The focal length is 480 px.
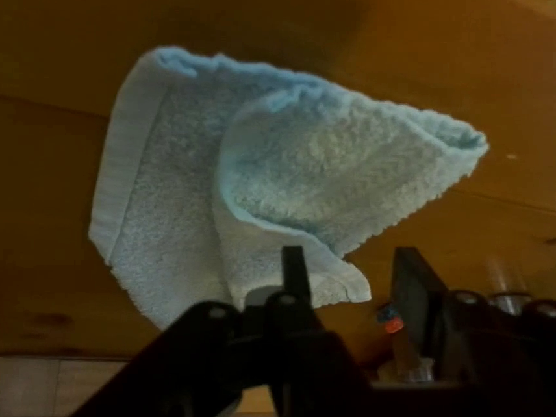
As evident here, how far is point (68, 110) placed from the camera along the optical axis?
0.150 m

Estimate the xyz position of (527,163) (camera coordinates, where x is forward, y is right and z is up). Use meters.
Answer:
(0.198, 0.102, 0.018)

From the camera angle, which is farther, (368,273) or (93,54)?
(368,273)

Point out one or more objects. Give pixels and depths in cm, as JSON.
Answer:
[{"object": "pale blue cloth", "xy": [171, 188], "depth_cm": 18.0}]

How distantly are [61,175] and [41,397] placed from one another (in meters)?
0.269

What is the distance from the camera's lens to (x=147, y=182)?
0.578ft

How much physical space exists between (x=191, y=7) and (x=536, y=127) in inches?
5.18

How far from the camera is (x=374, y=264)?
27.1cm

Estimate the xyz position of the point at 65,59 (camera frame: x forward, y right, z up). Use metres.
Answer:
(0.133, -0.060, 0.042)

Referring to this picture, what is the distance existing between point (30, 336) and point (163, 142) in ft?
0.810

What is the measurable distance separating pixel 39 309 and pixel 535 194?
0.922ft

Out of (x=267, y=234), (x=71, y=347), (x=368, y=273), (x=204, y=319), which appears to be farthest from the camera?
(x=71, y=347)

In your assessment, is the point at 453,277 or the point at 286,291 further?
the point at 453,277

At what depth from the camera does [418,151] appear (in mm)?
158

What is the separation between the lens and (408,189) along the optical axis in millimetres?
175

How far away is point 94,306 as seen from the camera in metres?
0.290

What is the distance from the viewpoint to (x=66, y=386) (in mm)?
374

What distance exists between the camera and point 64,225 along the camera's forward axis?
207mm
